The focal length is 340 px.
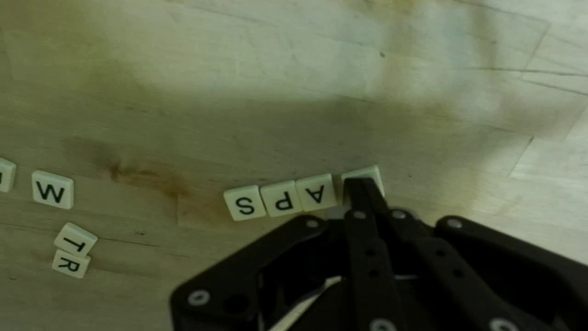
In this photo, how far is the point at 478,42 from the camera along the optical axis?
138mm

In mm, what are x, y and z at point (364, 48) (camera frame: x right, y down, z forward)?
(28, -49, 140)

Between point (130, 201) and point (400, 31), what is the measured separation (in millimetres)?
159

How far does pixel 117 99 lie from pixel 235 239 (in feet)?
0.316

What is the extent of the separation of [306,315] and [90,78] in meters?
0.138

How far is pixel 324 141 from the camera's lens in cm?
16.3

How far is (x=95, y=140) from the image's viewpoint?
16.5 cm

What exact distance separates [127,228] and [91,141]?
0.182 ft

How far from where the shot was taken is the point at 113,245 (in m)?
0.201

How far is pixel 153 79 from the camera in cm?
14.9

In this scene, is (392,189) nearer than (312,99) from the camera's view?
No

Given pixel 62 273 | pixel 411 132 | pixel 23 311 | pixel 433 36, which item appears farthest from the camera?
pixel 23 311

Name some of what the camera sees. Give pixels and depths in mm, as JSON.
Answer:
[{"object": "pale tile-like block", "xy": [373, 173], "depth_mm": 170}]

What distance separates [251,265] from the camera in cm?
9.8

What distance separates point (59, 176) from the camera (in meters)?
0.176

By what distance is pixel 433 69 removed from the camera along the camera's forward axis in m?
0.144

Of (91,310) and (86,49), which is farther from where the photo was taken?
(91,310)

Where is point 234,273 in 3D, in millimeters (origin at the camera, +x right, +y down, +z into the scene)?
(-17, 30, 94)
